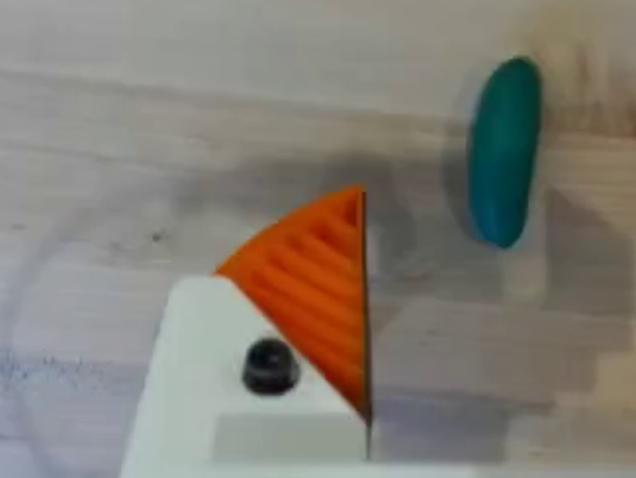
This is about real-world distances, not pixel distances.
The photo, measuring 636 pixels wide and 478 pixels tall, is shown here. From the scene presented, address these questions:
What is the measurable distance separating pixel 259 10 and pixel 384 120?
0.289ft

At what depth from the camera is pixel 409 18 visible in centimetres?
37.3

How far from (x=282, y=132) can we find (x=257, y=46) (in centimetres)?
4.8

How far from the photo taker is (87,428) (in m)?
0.356

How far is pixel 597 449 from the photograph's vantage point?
349 millimetres

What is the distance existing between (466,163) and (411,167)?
0.029 metres

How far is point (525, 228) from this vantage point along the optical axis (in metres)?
0.362

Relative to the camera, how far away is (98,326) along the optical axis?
360 millimetres

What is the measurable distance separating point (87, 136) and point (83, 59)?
4.1 cm

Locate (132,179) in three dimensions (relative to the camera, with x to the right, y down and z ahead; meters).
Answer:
(-0.093, -0.030, 0.367)

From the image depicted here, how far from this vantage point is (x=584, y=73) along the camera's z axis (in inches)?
14.57

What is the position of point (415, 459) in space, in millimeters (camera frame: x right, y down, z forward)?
(49, 108, 351)

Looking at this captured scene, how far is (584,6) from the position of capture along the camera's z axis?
0.374 metres

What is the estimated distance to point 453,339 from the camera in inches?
14.03

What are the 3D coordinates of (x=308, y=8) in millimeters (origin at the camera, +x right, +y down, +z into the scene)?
(-5, -121, 375)

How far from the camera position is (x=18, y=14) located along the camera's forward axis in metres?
0.378

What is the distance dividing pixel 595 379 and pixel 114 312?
24.3cm

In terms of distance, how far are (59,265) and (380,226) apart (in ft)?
0.528
